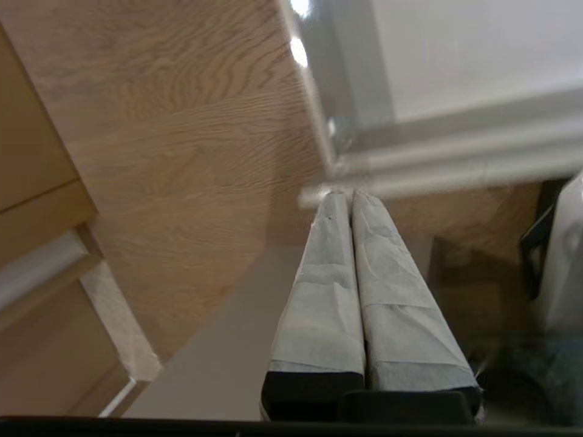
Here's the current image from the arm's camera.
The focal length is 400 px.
### The surface at x=274, y=159 vs the surface at x=59, y=217: is the first one nearer the camera? (yes/no)
Yes

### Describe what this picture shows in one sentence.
A gripper with two pale, wrapped fingers points toward a brown wood-grain surface, with a white, box-like object at the upper right and wooden furniture at the left.

### If you measured from the camera, would the surface at x=28, y=109 or the surface at x=470, y=115 be closer?
The surface at x=470, y=115

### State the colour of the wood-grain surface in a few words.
Light brown

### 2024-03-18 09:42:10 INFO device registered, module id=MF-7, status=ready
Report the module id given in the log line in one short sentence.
The module id is MF-7.

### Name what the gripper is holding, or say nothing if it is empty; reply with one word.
Nothing

### Tell me: the surface at x=109, y=48 or the surface at x=283, y=89, which is nearer the camera?
The surface at x=283, y=89

### what depth is the wooden floor at pixel x=167, y=121 at
1.29 m

